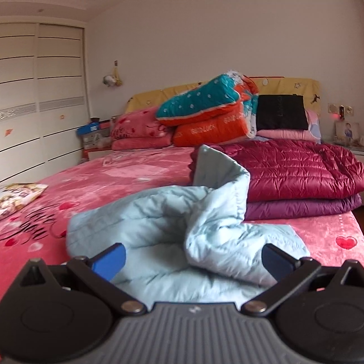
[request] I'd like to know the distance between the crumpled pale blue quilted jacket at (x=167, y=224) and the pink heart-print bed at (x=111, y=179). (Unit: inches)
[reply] 28.4 inches
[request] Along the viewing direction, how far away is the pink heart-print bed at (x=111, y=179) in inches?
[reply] 36.0 inches
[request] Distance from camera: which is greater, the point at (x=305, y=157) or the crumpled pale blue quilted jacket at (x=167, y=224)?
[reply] The point at (x=305, y=157)
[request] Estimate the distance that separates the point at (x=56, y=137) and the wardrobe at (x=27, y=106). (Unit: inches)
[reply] 21.7 inches
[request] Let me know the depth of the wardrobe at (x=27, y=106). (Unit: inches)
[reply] 68.7 inches
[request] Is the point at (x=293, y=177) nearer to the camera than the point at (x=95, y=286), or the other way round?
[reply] The point at (x=95, y=286)
